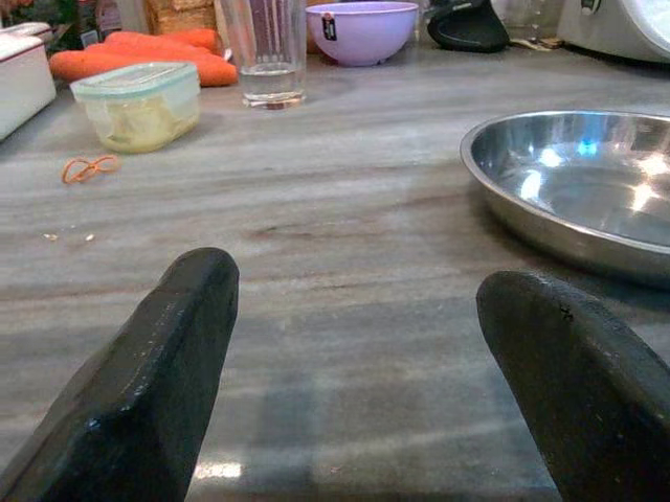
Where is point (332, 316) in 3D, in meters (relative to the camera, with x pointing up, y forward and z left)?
(-0.026, 0.166, 0.002)

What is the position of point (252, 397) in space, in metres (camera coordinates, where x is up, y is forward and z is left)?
(-0.048, 0.137, 0.028)

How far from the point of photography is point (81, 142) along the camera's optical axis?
342mm

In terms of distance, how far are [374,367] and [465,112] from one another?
29.1 cm

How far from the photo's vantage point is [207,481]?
0.12 m

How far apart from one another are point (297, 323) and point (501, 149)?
152 mm

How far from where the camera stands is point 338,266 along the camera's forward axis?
19.3 cm

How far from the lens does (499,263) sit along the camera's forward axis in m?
0.19

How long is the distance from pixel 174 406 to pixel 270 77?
0.37 meters

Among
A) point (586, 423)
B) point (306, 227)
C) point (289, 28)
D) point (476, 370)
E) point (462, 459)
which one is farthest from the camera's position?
point (289, 28)

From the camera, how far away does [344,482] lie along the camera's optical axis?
11.5 cm

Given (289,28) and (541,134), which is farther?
(289,28)

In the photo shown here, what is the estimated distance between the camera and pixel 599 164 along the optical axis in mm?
234

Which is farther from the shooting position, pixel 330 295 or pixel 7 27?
pixel 7 27

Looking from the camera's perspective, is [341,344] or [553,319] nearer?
[553,319]

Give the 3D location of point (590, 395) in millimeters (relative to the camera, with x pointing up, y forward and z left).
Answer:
(-23, 65, -39)

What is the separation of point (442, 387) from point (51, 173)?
29.9 cm

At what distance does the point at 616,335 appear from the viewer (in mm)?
68

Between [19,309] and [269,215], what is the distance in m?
0.12

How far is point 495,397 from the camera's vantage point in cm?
13.3

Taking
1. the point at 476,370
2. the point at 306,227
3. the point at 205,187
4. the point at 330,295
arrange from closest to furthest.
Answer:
the point at 476,370, the point at 330,295, the point at 306,227, the point at 205,187

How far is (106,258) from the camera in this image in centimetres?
20.5

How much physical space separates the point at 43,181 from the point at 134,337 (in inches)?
11.08
